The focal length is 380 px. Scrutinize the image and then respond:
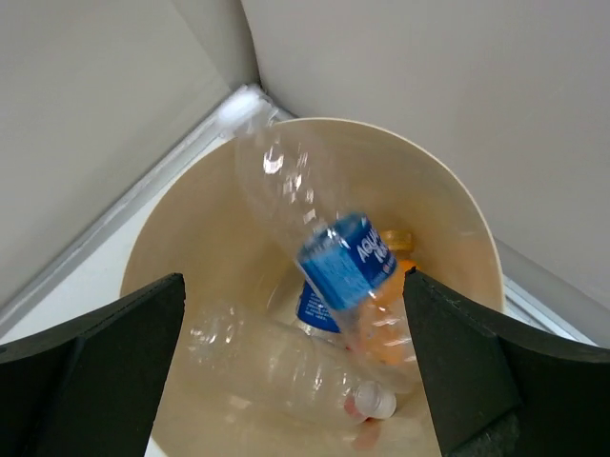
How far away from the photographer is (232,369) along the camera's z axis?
0.284m

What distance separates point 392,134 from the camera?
0.240 meters

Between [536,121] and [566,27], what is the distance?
0.075 m

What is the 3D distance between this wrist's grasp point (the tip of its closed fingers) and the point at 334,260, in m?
0.112

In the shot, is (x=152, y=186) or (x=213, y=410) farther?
(x=152, y=186)

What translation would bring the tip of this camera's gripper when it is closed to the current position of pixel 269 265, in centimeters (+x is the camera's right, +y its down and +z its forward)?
(-3.6, 1.8, 26.8)

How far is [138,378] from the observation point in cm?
10.8

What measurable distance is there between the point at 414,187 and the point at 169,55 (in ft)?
1.325

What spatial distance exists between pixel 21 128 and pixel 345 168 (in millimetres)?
389

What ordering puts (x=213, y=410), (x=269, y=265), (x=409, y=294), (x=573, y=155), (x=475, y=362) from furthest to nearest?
(x=269, y=265) > (x=573, y=155) > (x=213, y=410) > (x=409, y=294) > (x=475, y=362)

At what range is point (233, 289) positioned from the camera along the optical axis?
1.216 ft

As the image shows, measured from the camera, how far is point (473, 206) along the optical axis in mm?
215

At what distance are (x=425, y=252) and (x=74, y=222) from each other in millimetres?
509

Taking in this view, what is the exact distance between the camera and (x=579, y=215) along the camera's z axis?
1.058ft

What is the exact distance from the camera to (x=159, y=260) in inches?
10.54

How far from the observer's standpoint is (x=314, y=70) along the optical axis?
18.93 inches

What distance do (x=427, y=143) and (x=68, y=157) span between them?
0.453 meters

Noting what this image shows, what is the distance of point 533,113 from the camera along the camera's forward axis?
0.288m

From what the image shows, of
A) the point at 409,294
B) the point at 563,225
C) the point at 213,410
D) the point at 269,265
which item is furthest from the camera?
the point at 269,265

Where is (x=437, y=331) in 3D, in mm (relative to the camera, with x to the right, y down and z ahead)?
(38, 30, 110)

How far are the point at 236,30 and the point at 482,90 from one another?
39.0 centimetres

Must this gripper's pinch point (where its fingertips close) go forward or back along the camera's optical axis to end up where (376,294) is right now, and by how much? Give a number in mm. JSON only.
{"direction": "forward", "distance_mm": 108}

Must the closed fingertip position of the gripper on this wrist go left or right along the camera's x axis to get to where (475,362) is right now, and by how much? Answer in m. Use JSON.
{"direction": "right", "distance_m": 0.044}

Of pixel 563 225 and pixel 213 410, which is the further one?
pixel 563 225

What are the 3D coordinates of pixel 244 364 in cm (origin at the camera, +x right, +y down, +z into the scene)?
(-4.8, 10.2, 28.7)

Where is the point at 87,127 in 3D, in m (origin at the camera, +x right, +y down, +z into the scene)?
(-0.284, -0.135, 0.482)
